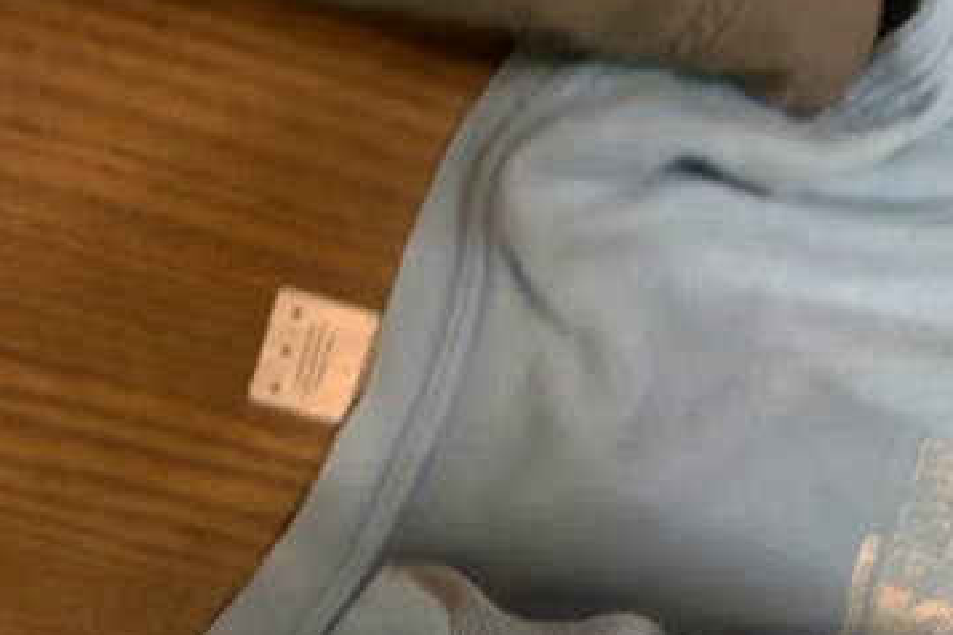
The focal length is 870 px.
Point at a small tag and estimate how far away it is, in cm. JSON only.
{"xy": [321, 334], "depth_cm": 19.8}
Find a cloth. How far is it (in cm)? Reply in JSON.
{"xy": [884, 380], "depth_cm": 20.9}
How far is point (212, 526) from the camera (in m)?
0.200
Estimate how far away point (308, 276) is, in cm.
19.7
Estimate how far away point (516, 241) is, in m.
0.191
